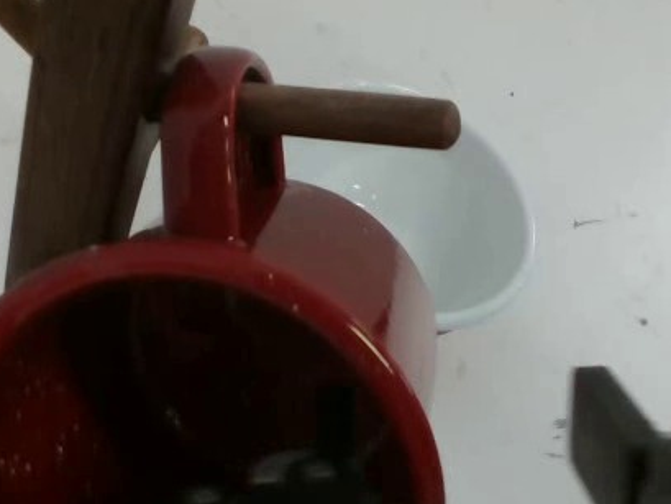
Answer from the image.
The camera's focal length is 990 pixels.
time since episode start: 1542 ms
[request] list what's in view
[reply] A red mug hanging on a wooden stand with pegs, a round white vessel behind it, a white surface, and a dark gripper part at the right edge.
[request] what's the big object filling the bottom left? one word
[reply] mug
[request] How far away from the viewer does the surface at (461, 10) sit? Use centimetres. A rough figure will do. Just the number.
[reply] 68
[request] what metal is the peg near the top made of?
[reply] not metal, it's wood
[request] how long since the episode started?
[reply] 1542 ms
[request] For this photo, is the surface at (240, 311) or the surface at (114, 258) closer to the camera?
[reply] surface at (114, 258)
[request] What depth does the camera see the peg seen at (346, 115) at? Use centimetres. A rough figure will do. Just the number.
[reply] 18
